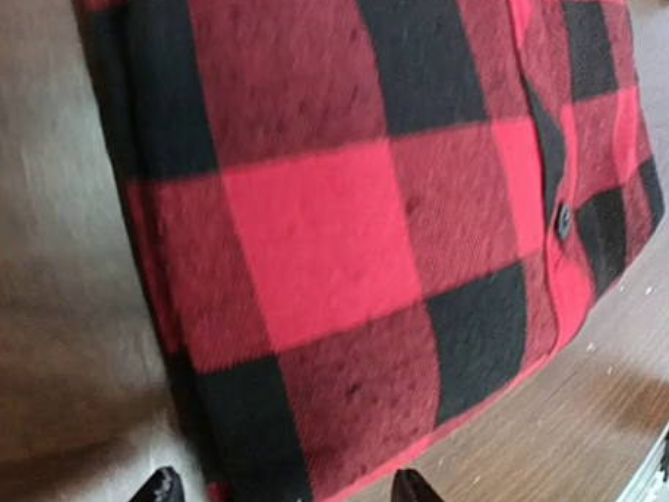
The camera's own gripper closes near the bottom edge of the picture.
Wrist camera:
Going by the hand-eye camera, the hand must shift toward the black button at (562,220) up.
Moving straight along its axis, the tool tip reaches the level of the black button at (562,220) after 7.5 cm.
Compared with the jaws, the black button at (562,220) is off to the right.
